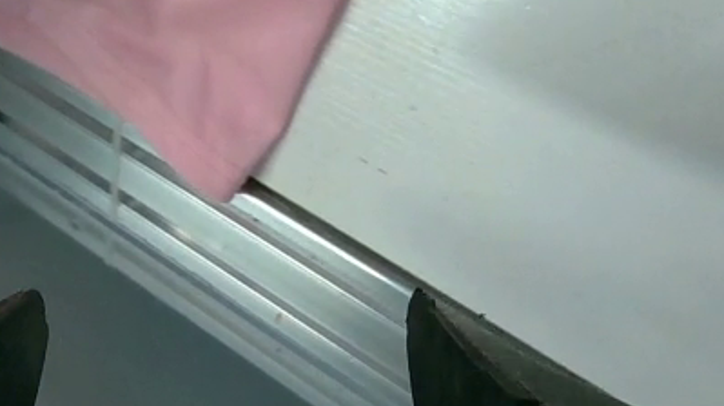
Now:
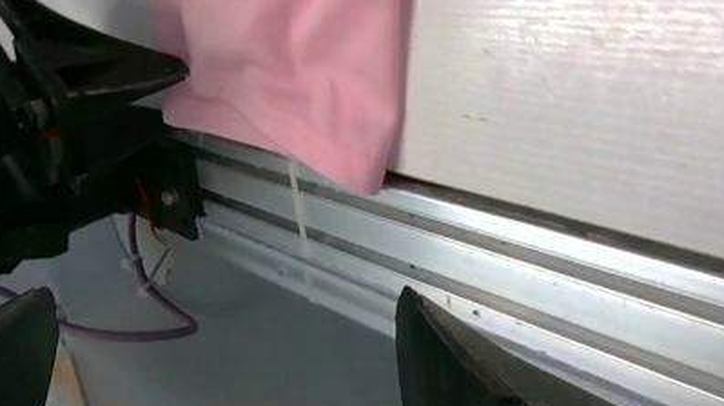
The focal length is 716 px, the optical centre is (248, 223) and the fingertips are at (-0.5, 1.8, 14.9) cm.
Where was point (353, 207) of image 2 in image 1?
[181, 188]
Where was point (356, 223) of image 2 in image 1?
[182, 206]
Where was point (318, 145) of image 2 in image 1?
[174, 132]
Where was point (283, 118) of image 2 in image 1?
[131, 83]
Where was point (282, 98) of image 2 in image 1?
[132, 57]
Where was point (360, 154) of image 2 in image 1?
[225, 160]
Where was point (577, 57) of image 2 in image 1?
[519, 154]
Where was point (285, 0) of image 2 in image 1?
out of view
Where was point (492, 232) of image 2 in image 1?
[341, 270]
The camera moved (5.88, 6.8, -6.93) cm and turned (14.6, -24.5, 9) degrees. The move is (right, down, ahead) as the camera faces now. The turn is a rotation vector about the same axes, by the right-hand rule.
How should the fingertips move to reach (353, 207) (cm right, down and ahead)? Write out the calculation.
Match in image 1: (181, 188)
Lens distortion: small
With the camera's turn undone = (181, 188) rotated by (-14.6, 24.5, -9) degrees = (509, 364)
Parallax in y = 364 - 207 = 157 px
Pixels from centre = 364 - 223 = 141 px
Depth = (focal length * move down - pixels from centre * move ahead) / parallax = (716 * 6.8 - 141 * (-6.93)) / 157 = (4868.8 - (-977.13)) / 157 = 5845.93 / 157 = 37.2 cm
Right of the camera = (x - centre x) * depth / focal length = (353 - 248) * 37.2 / 716 = 5.5 cm
Down from the camera = (y - centre y) * depth / focal length = (207 - 223) * 37.2 / 716 = -0.8 cm
Offset = (right, down, depth) - fingertips = (5.5, -0.8, 37.2) - (-0.5, 1.8, 14.9) = (6.0, -2.6, 22.3) cm
Between the fingers? no
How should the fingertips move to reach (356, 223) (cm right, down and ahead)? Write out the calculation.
Match in image 1: (182, 206)
Lens distortion: small
With the camera's turn undone = (182, 206) rotated by (-14.6, 24.5, -9) degrees = (514, 384)
Parallax in y = 384 - 223 = 161 px
Pixels from centre = 384 - 223 = 161 px
Depth = (focal length * move down - pixels from centre * move ahead) / parallax = (716 * 6.8 - 161 * (-6.93)) / 161 = (4868.8 - (-1115.73)) / 161 = 5984.53 / 161 = 37.2 cm
Right of the camera = (x - centre x) * depth / focal length = (356 - 248) * 37.2 / 716 = 5.6 cm
Down from the camera = (y - centre y) * depth / focal length = (223 - 223) * 37.2 / 716 = 0.0 cm
Offset = (right, down, depth) - fingertips = (5.6, 0.0, 37.2) - (-0.5, 1.8, 14.9) = (6.1, -1.8, 22.3) cm
Between the fingers? no
